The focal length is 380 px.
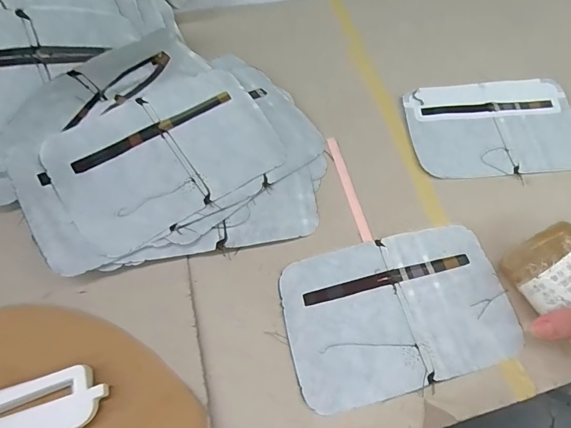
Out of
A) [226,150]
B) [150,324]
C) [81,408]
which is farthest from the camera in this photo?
[226,150]

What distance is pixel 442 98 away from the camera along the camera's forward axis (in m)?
0.44

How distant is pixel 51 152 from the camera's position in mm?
357

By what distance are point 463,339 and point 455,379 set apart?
34 millimetres

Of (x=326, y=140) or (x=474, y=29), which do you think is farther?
(x=474, y=29)

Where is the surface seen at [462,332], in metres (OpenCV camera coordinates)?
(0.152, 0.102, 0.305)

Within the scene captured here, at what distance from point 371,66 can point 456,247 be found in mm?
250

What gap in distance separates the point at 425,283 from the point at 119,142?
31.4 cm

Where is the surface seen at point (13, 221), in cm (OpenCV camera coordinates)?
(-23.7, 0.8, 35.9)

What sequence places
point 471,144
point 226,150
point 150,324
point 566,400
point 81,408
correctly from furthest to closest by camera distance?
point 566,400, point 471,144, point 226,150, point 150,324, point 81,408

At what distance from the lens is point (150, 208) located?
0.35 meters

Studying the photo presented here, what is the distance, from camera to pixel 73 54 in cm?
38.9

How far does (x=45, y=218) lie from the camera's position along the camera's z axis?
0.33m

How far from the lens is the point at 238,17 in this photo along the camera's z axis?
20.95 inches

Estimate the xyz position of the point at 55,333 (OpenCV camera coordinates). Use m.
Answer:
(-0.186, 0.099, 0.326)

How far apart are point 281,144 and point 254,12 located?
0.823 feet

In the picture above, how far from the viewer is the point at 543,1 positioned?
0.50 metres

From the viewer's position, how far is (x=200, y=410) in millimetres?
283

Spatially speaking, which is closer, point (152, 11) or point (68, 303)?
point (68, 303)

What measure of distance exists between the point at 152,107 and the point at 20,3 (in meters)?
0.13

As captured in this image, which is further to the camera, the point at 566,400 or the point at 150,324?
the point at 566,400

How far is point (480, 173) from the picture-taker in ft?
1.27

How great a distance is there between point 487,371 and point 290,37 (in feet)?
1.45
